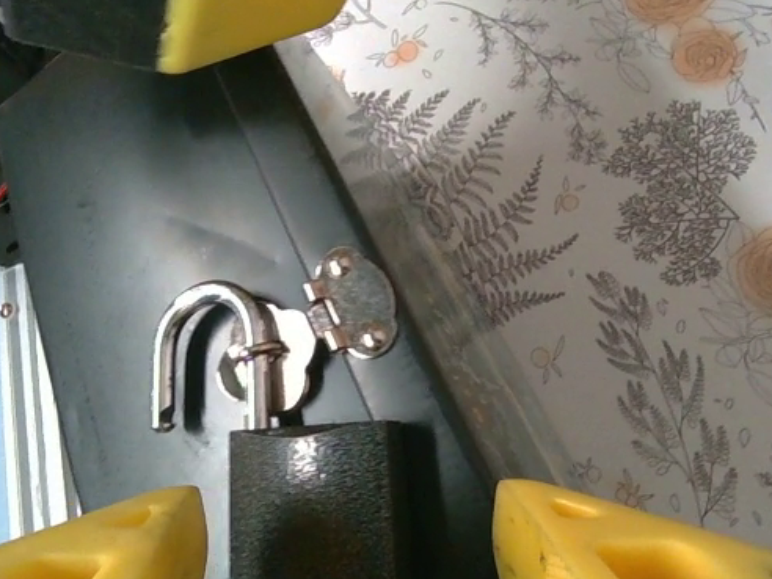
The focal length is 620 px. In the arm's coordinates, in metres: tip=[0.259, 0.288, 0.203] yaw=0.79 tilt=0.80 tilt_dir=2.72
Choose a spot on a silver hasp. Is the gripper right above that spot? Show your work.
Silver hasp: at (355, 305)
Going straight down, the gripper lands at: (357, 510)
Error right in the image ≈ -0.002 m
Error up in the image ≈ 0.035 m
Image right, in the arm's axes = (cos(yaw), sin(yaw)) = (cos(0.79), sin(0.79)) = (0.704, 0.710)
Image up, in the arm's axes = (-sin(yaw), cos(yaw)) = (-0.710, 0.704)
Move = error right × image right + error up × image up = -0.002 × (0.704, 0.710) + 0.035 × (-0.710, 0.704) = (-0.026, 0.023) m
New position = tip + move = (0.259, 0.288) + (-0.026, 0.023) = (0.233, 0.311) m
Length of the move = √((-0.026)² + 0.023²) = 0.035 m
Lined up (within 0.02 m)? 0.035 ≥ 0.02, so no
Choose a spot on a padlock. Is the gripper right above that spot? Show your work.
Padlock: at (314, 490)
Going straight down, the gripper lands at: (357, 510)
Error right in the image ≈ -0.007 m
Error up in the image ≈ 0.003 m
Image right, in the arm's axes = (cos(yaw), sin(yaw)) = (cos(0.79), sin(0.79)) = (0.704, 0.710)
Image up, in the arm's axes = (-sin(yaw), cos(yaw)) = (-0.710, 0.704)
Move = error right × image right + error up × image up = -0.007 × (0.704, 0.710) + 0.003 × (-0.710, 0.704) = (-0.007, -0.003) m
New position = tip + move = (0.259, 0.288) + (-0.007, -0.003) = (0.252, 0.285) m
Length of the move = √((-0.007)² + (-0.003)²) = 0.008 m
Lined up (within 0.02 m)? 0.008 < 0.02, so yes
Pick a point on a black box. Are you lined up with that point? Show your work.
Black box: at (101, 217)
Going straight down, the gripper lands at: (357, 510)
Error right in the image ≈ -0.070 m
Error up in the image ≈ 0.067 m
Image right, in the arm's axes = (cos(yaw), sin(yaw)) = (cos(0.79), sin(0.79)) = (0.704, 0.710)
Image up, in the arm's axes = (-sin(yaw), cos(yaw)) = (-0.710, 0.704)
Move = error right × image right + error up × image up = -0.070 × (0.704, 0.710) + 0.067 × (-0.710, 0.704) = (-0.097, -0.003) m
New position = tip + move = (0.259, 0.288) + (-0.097, -0.003) = (0.162, 0.285) m
Length of the move = √((-0.097)² + (-0.003)²) = 0.097 m
Lined up (within 0.02 m)? 0.097 ≥ 0.02, so no
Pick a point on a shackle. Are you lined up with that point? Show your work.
Shackle: at (167, 347)
Going straight down, the gripper lands at: (357, 510)
Error right in the image ≈ -0.043 m
Error up in the image ≈ 0.031 m
Image right, in the arm's axes = (cos(yaw), sin(yaw)) = (cos(0.79), sin(0.79)) = (0.704, 0.710)
Image up, in the arm's axes = (-sin(yaw), cos(yaw)) = (-0.710, 0.704)
Move = error right × image right + error up × image up = -0.043 × (0.704, 0.710) + 0.031 × (-0.710, 0.704) = (-0.052, -0.009) m
New position = tip + move = (0.259, 0.288) + (-0.052, -0.009) = (0.207, 0.279) m
Length of the move = √((-0.052)² + (-0.009)²) = 0.053 m
Lined up (within 0.02 m)? 0.053 ≥ 0.02, so no
